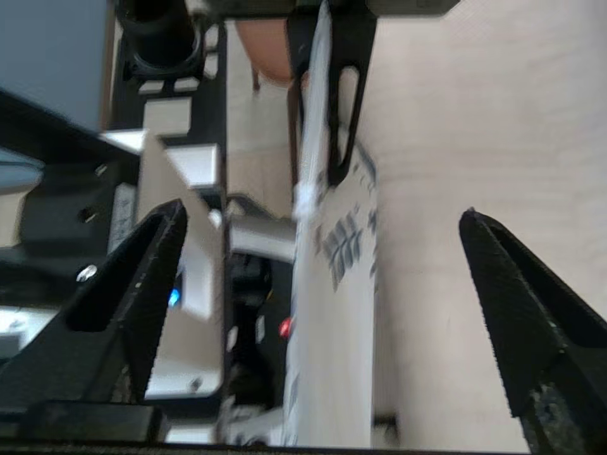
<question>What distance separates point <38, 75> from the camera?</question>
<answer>103.5 cm</answer>
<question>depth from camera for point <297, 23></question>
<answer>16.1 cm</answer>
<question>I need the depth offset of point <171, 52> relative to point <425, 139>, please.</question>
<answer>20.3 cm</answer>
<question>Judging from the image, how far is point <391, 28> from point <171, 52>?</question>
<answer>30.1 cm</answer>
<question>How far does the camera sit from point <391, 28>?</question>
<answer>34.8 cm</answer>
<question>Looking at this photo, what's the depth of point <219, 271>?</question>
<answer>45.0 cm</answer>
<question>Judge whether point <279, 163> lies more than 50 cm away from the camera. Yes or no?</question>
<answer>yes</answer>
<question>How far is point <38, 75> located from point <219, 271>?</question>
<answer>95.2 cm</answer>
